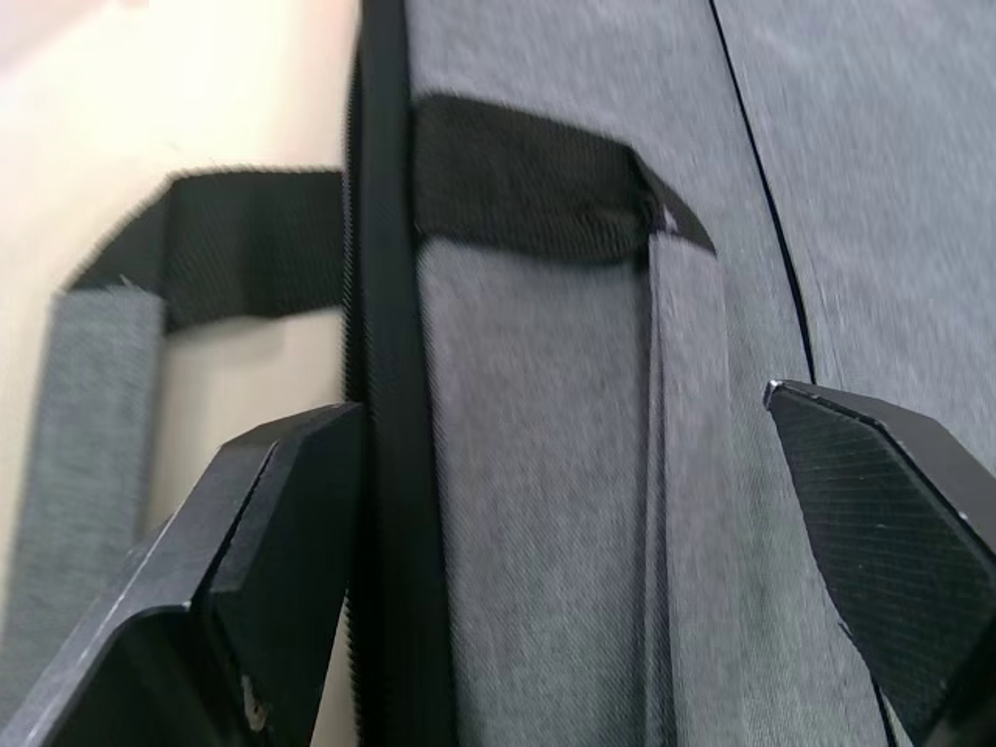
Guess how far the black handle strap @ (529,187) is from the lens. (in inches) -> 4.9 inches
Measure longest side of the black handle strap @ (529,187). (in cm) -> 6.3 centimetres
